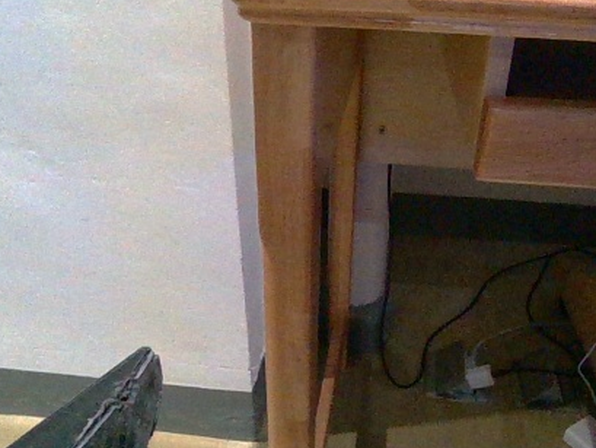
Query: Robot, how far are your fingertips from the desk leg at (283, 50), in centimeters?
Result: 26.6cm
